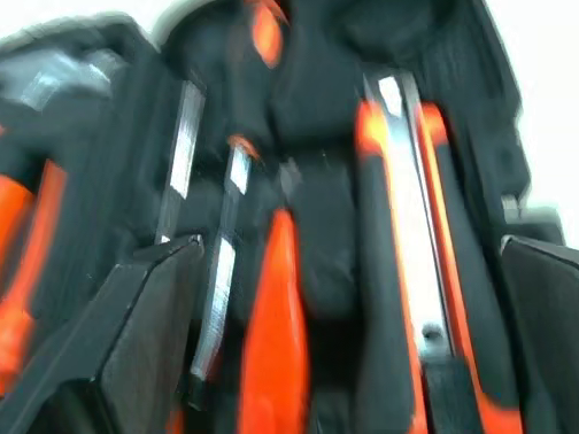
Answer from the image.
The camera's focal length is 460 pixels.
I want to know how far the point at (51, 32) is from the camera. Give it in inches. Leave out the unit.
9.8

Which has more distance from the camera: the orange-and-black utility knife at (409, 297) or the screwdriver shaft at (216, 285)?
screwdriver shaft

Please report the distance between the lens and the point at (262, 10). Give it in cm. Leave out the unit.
21.4

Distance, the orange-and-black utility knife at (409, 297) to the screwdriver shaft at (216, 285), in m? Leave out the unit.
0.063

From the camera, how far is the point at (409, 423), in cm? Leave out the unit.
10.1

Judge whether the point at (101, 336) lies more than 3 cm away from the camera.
yep

